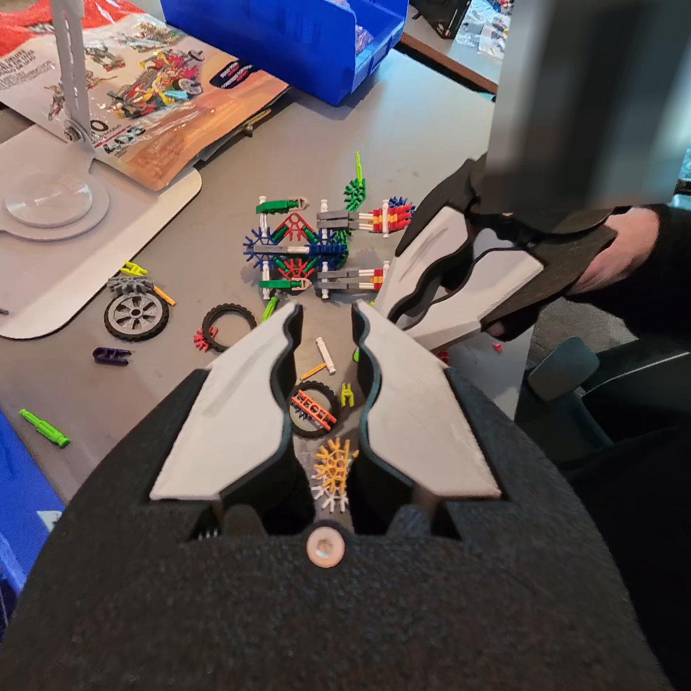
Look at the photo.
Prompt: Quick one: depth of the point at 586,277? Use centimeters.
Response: 20.5 cm

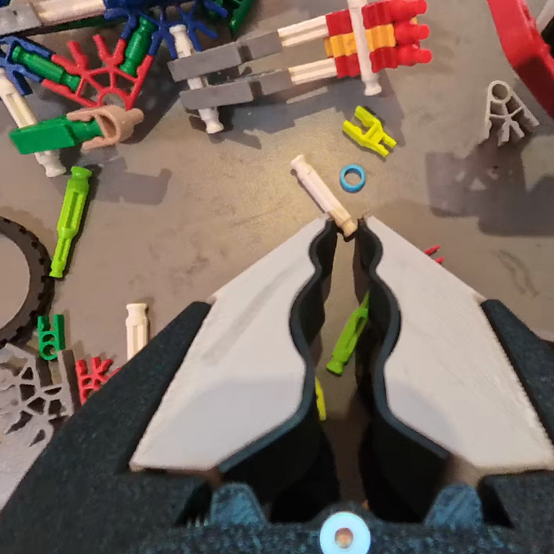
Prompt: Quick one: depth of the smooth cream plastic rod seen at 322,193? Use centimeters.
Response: 14.9 cm

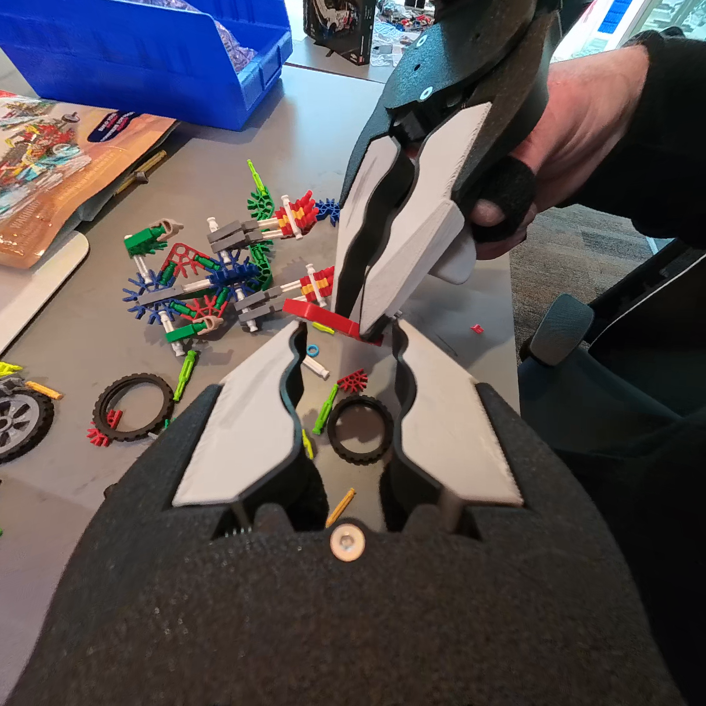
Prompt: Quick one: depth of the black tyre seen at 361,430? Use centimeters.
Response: 20.1 cm

